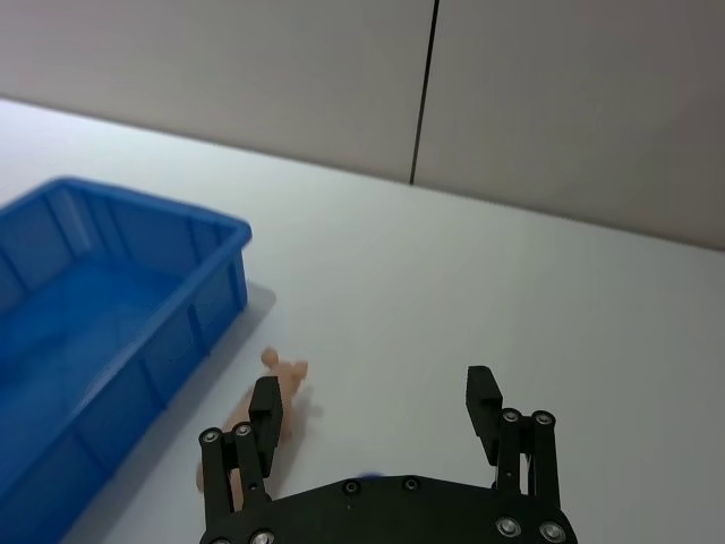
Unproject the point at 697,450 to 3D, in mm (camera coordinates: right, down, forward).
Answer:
(215, 113, 282)

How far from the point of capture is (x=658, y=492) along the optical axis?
260 millimetres

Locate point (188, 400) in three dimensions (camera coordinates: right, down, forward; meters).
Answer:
(-0.112, 0.084, 0.290)

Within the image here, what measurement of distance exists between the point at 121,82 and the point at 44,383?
1.408 feet

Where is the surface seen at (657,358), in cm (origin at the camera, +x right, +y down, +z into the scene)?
(22.7, 6.6, 33.8)

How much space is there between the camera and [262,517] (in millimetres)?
104

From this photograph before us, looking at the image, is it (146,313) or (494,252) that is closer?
(146,313)

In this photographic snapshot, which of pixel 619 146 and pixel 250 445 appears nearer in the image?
pixel 250 445

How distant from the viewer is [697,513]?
0.252 m

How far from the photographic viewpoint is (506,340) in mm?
345

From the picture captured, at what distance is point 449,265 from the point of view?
41.1cm

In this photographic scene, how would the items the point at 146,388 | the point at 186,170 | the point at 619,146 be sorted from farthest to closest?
the point at 186,170
the point at 619,146
the point at 146,388

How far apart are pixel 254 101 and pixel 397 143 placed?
0.178 meters

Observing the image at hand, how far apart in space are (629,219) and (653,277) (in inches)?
3.27

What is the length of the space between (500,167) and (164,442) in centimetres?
40.6

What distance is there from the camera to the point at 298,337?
336 millimetres

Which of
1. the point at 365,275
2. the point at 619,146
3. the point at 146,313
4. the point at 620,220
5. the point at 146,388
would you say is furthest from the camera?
the point at 620,220

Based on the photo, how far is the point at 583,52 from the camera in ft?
1.284

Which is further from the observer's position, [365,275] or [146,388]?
[365,275]

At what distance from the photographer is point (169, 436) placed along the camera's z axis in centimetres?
27.1

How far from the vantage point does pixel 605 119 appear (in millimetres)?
419

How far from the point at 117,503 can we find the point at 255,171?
373 millimetres

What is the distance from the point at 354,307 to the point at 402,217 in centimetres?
14.5
